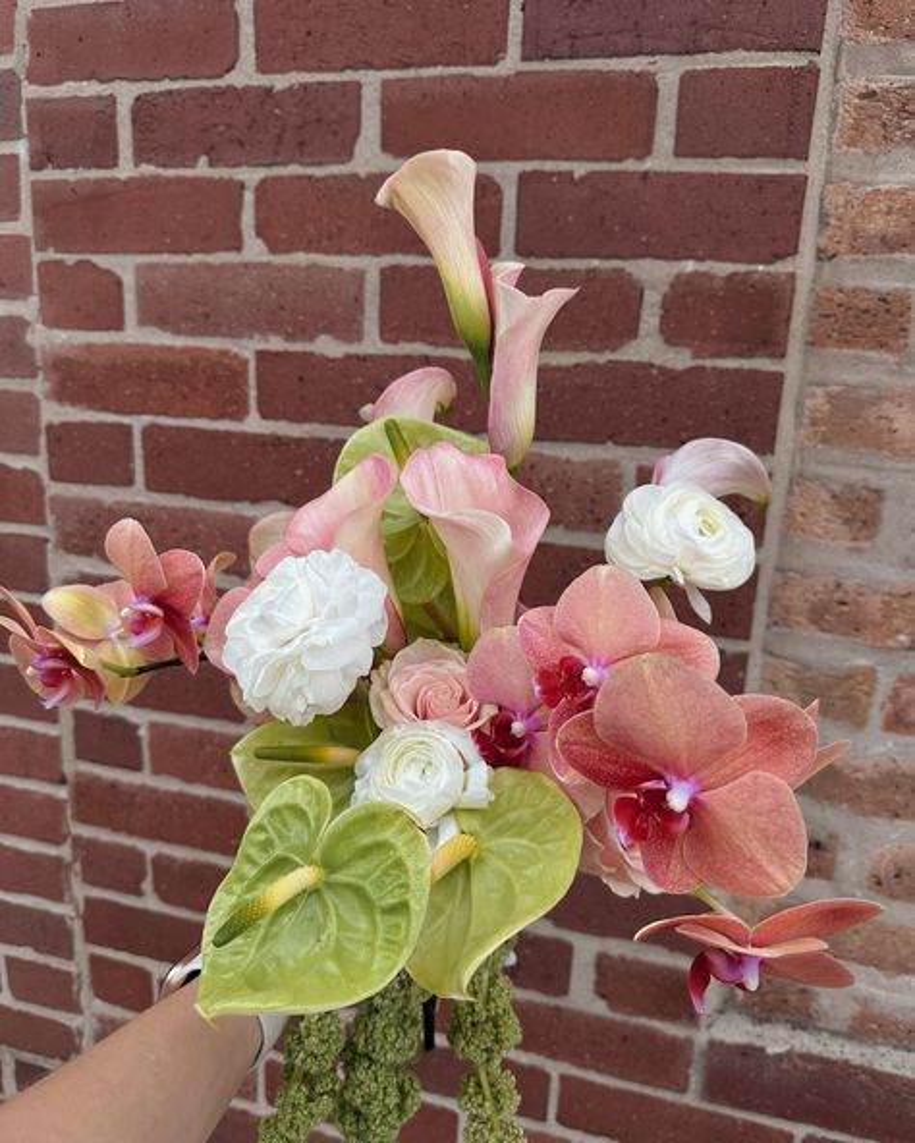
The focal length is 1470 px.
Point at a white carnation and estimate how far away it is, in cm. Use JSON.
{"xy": [305, 636], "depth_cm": 61.3}
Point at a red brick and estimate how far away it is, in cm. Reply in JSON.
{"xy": [661, 215], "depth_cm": 88.8}
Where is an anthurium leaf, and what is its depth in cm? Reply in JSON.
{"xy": [319, 918], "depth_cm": 59.6}
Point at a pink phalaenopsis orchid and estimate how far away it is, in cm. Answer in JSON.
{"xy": [697, 777], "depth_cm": 58.0}
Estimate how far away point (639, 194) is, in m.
0.889
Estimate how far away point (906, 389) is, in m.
0.882
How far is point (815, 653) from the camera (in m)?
0.938
